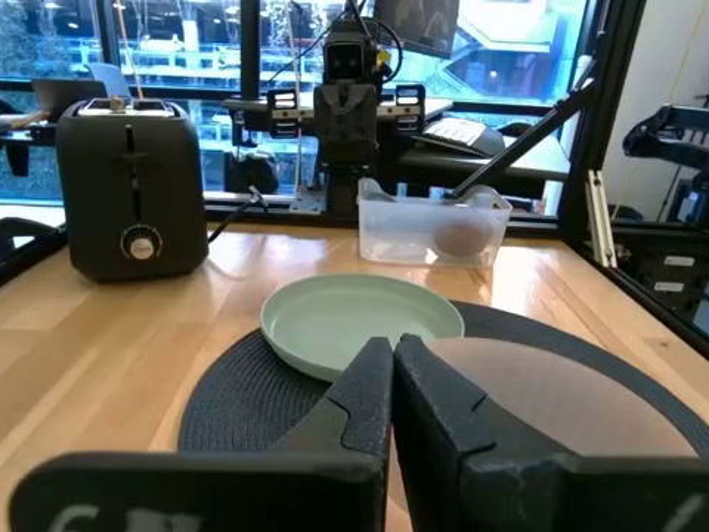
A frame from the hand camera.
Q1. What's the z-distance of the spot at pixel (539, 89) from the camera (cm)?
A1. It's 331.9cm away.

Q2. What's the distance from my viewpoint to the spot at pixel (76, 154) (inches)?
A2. 17.8in.

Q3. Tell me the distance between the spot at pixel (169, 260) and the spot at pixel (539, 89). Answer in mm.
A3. roughly 3387mm

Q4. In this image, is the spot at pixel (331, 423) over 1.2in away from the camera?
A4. Yes.

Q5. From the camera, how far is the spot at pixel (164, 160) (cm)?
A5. That's 48.0cm.

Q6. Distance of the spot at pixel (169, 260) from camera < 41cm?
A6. No.

